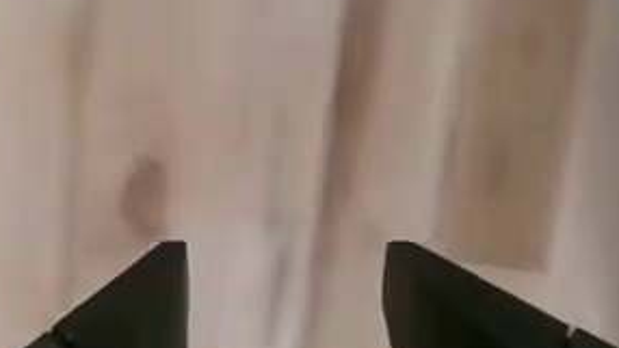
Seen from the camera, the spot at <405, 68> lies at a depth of 26.0 cm.
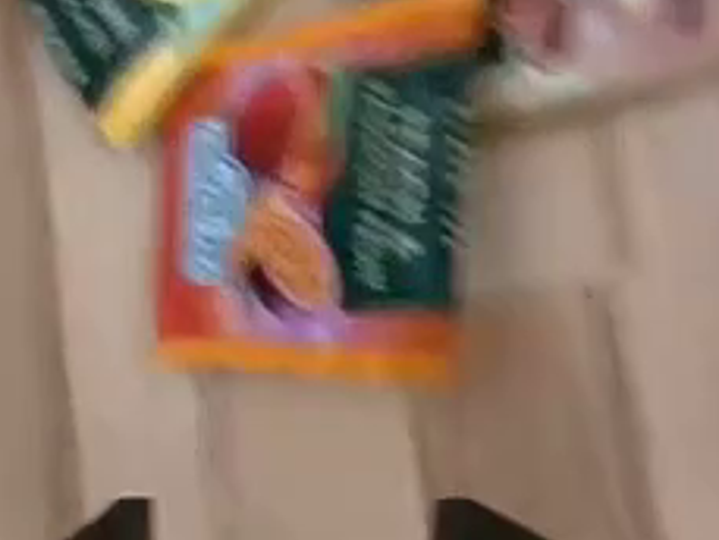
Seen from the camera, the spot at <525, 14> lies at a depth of 16.9 cm.
